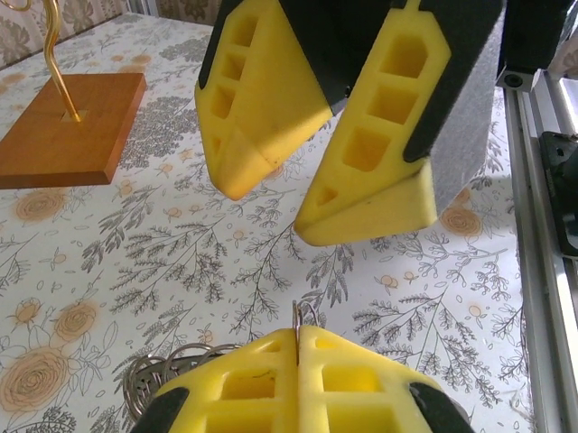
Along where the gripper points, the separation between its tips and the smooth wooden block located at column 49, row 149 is 0.29 meters.
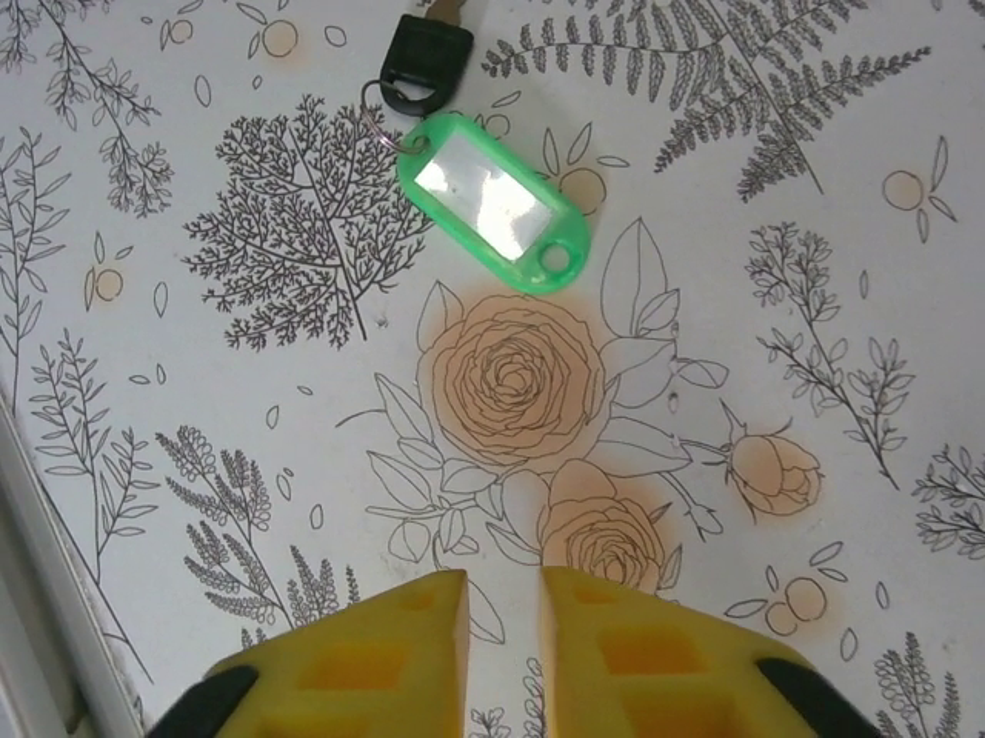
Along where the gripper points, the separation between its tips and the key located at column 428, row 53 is 0.08 meters.
